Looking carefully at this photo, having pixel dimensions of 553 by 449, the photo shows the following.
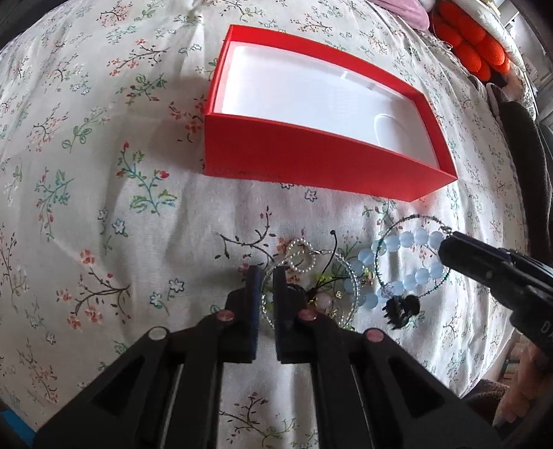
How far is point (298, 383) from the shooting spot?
4.46 inches

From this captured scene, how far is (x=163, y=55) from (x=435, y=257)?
1.023 ft

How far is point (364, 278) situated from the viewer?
143 mm

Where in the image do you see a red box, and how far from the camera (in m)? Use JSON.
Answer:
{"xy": [311, 165], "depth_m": 0.118}

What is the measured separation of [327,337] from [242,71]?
145 millimetres

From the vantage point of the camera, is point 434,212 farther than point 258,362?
Yes

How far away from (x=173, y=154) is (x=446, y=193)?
26.7 cm

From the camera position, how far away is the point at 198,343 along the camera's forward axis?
63mm

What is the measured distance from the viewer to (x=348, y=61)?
0.411ft

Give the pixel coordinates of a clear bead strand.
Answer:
(268,297)

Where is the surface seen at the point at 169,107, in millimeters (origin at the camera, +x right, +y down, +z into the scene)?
(-75, -83, 125)

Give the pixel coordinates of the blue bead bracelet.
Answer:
(405, 239)

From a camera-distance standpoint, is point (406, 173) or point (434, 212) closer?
point (406, 173)

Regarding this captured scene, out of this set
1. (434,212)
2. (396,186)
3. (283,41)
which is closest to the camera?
(283,41)

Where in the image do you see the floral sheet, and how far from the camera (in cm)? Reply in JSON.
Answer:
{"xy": [98, 172], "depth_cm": 10.1}

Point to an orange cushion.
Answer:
[478, 48]

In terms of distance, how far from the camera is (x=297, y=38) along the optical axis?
0.109 meters

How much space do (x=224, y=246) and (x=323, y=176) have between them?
7.2 centimetres

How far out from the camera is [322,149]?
0.102 m

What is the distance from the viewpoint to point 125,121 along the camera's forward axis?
111mm

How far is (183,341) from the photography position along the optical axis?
0.066 metres

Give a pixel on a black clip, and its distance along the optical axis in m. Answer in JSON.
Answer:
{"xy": [400, 308], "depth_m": 0.121}

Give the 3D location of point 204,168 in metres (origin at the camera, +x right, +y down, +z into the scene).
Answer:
(-0.045, -0.035, 0.128)
